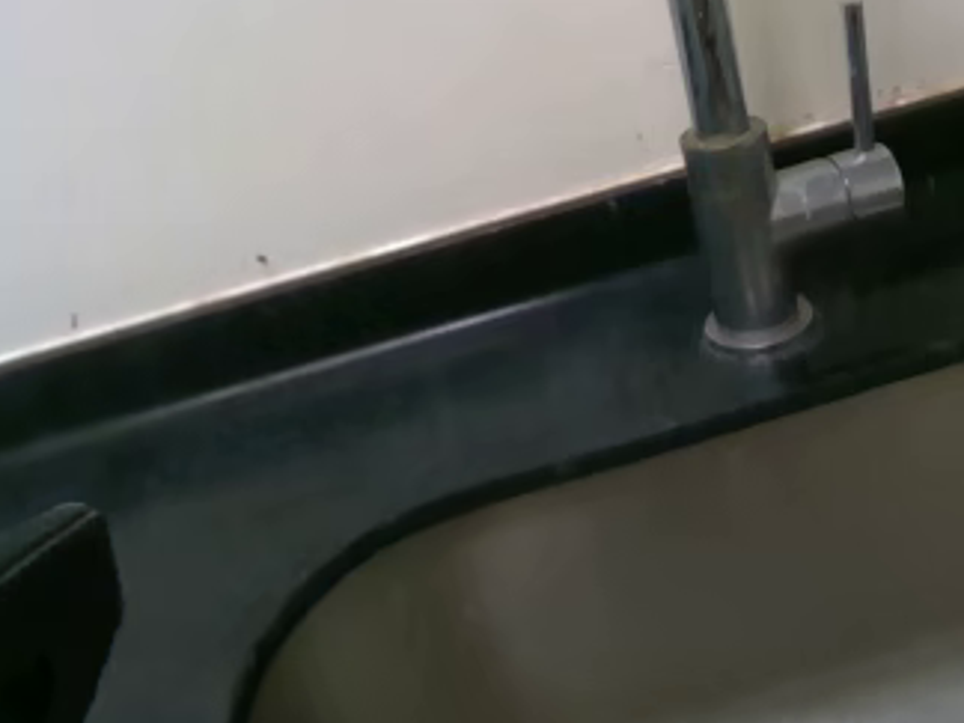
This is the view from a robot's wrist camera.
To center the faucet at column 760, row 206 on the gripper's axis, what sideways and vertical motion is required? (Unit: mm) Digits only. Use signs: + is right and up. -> (+68, -110)
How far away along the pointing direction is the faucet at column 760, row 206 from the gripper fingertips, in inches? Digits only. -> 12.2
